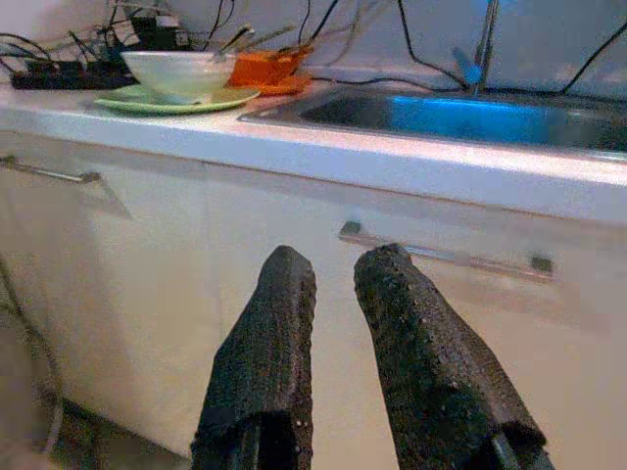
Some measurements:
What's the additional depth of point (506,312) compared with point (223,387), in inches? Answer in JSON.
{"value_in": 12.0}
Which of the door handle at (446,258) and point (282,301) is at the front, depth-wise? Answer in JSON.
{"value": "point (282,301)"}
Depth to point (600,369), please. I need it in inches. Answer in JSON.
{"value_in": 13.9}
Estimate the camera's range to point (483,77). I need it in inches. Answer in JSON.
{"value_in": 28.2}
